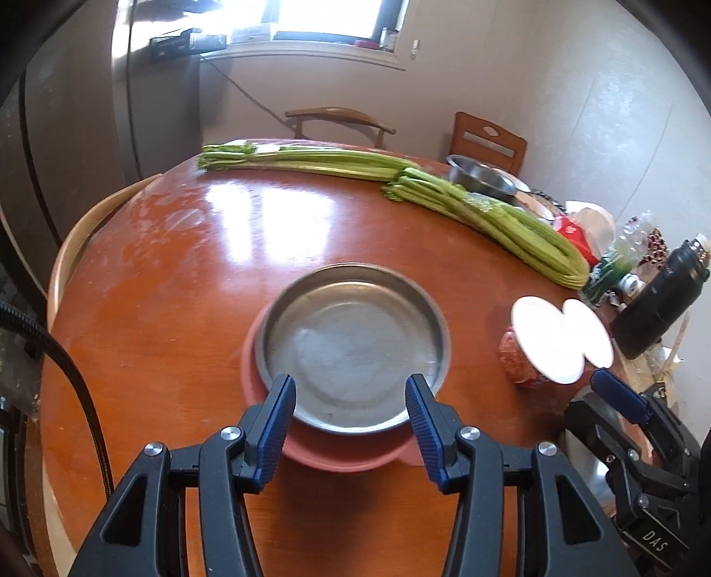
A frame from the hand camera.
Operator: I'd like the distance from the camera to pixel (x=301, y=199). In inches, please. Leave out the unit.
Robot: 15.2
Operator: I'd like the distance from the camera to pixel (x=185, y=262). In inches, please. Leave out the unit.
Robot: 10.7
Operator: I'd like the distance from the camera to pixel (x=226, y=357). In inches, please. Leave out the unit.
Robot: 8.5
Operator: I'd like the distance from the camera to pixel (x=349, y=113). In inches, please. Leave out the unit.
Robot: 38.7
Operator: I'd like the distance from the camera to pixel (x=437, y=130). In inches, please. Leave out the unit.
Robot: 43.7
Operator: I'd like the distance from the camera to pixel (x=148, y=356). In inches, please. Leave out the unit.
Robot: 7.7
